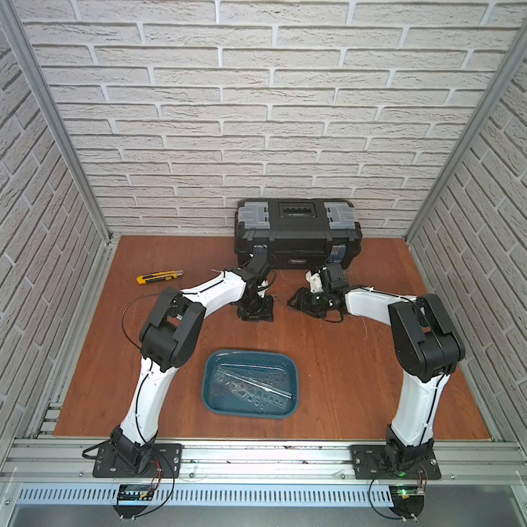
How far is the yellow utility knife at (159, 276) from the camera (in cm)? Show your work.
Opposite edges: (135, 279), (183, 272)
Physical size ~ 16.2 cm
Size in pixels = sqrt((183 - 135)**2 + (279 - 272)**2) = 49 px
Focal length ~ 320 px
Depth = focal length * physical size / size in pixels = 320 * 16.2 / 49 = 105.8 cm
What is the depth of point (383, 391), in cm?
86.8
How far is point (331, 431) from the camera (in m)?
0.81
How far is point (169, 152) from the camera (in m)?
1.01
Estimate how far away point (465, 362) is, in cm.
96.1
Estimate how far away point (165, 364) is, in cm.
57.6
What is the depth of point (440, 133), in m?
0.95
